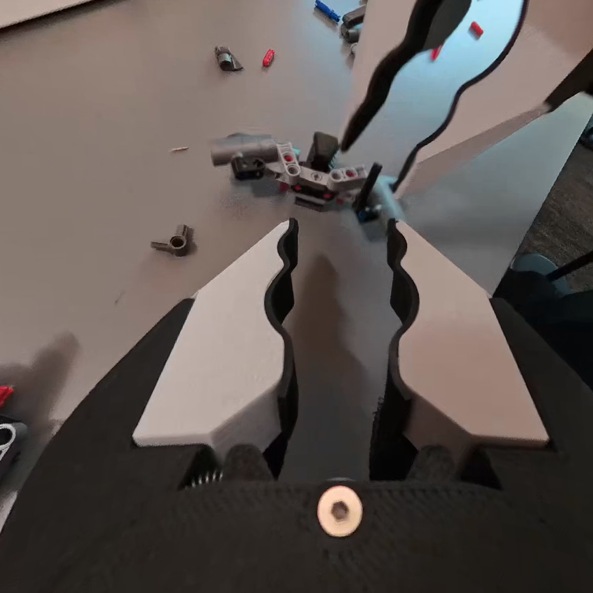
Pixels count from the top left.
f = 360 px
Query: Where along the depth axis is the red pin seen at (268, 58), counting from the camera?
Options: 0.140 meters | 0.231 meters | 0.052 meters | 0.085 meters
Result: 0.231 meters
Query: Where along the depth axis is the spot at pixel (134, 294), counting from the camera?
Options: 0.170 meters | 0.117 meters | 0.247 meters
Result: 0.170 meters
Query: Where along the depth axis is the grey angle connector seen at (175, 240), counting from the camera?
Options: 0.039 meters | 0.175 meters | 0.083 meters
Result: 0.175 meters
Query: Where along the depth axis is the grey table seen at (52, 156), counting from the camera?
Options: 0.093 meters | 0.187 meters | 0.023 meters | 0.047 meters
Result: 0.187 meters
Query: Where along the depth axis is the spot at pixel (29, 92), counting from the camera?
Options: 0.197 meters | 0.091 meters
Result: 0.197 meters
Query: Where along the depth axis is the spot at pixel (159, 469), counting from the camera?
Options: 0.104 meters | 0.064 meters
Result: 0.064 meters
